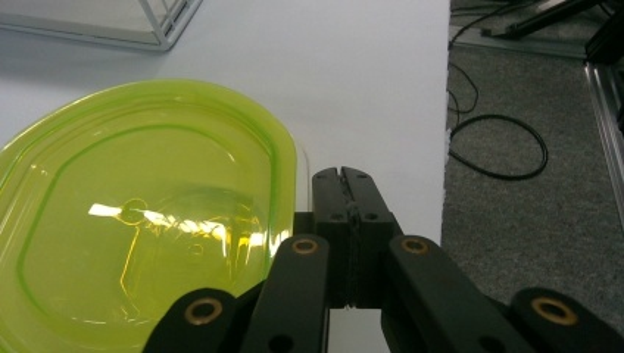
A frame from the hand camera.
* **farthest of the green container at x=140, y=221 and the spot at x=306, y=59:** The spot at x=306, y=59.
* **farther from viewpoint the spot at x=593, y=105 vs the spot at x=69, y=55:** The spot at x=593, y=105.
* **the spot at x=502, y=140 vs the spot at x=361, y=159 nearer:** The spot at x=361, y=159.
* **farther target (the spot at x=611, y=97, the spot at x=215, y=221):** The spot at x=611, y=97.
